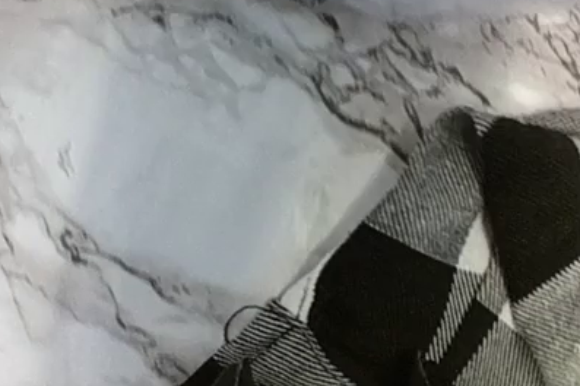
Operator: sideways and vertical correction to aim the gripper at the cuff located at (333,309)?
Robot: Right: 0.000 m / up: 0.013 m.
Operator: How much farther forward along the gripper's pointing direction is the cuff located at (333,309) than the fingertips?
Robot: 0.010 m.
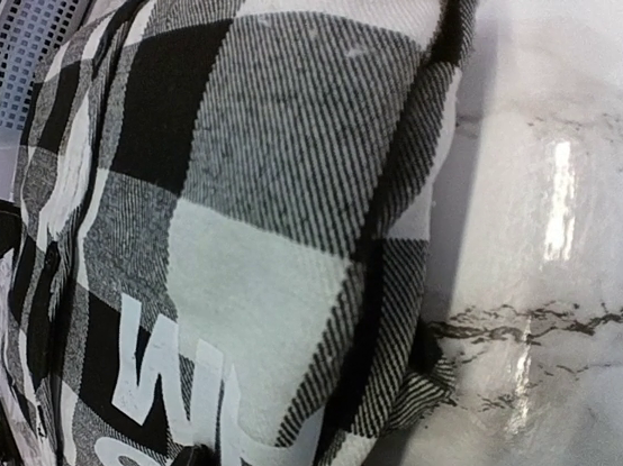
Operator: sideways and vertical correction to aim the gripper at the shirt located at (244,191)?
Robot: Left: 0.003 m / up: 0.071 m.
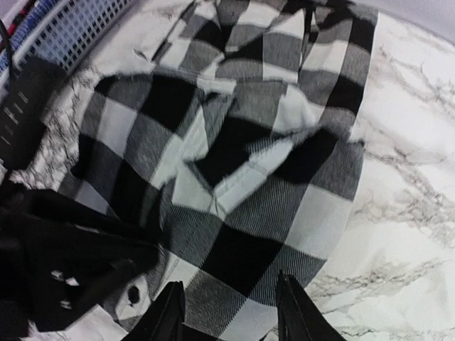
Operator: sideways and vertical correction to aim the gripper at the white slotted plastic basket located at (79,32)?
Robot: Left: 0.190 m / up: 0.140 m.
